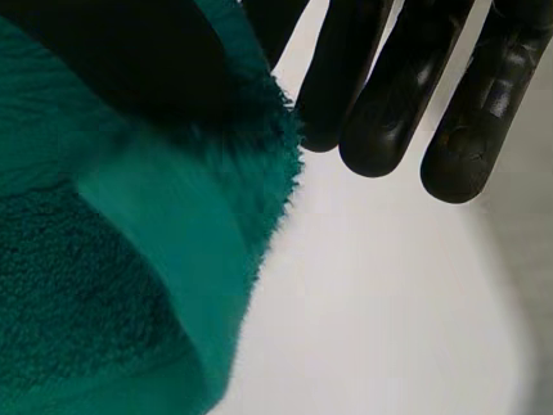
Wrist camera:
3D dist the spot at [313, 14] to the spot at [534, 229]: 358 millimetres
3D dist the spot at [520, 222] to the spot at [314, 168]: 339 millimetres
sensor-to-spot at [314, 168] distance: 379 millimetres
